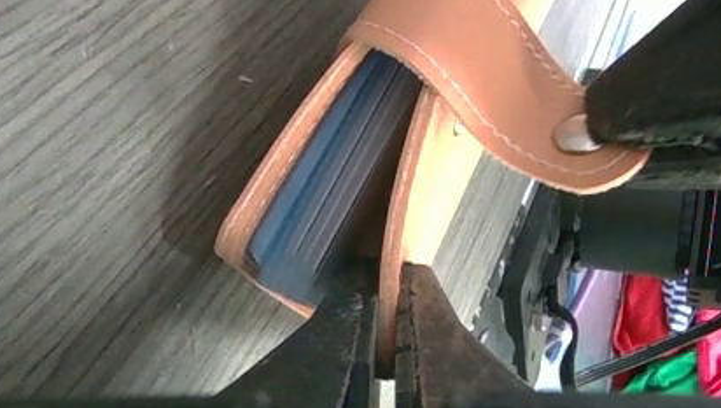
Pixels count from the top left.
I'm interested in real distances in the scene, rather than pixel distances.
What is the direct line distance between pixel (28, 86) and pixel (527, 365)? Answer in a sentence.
It's about 11.6 inches.
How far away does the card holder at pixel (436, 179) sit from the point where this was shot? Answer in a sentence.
It's about 5.7 inches away.
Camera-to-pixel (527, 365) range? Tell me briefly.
Approximately 13.8 inches.
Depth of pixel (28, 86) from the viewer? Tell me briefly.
3.8 inches, roughly.
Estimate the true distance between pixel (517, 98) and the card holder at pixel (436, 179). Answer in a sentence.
They're about 1.0 inches apart.
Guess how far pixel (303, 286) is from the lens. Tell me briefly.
Somewhere near 5.0 inches.
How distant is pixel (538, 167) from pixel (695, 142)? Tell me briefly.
Estimated: 1.0 inches.
